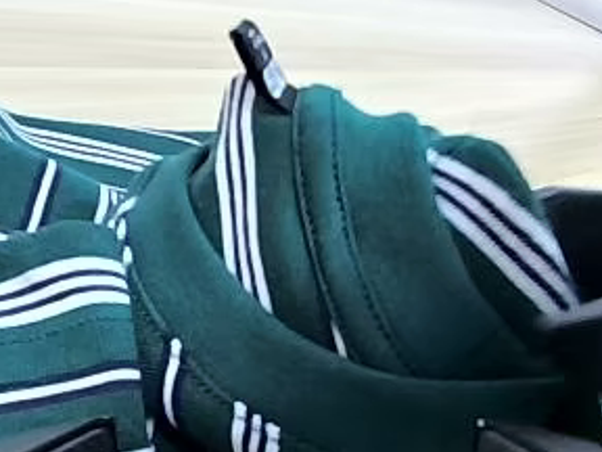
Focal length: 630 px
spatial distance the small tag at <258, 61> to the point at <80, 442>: 3 inches.
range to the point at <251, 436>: 4 inches.
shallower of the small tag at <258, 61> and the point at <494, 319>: The point at <494, 319>.
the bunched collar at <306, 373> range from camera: 4 inches.
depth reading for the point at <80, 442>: 3 inches.
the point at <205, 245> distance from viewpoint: 5 inches.
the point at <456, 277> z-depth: 4 inches.
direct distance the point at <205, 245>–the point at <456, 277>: 2 inches.
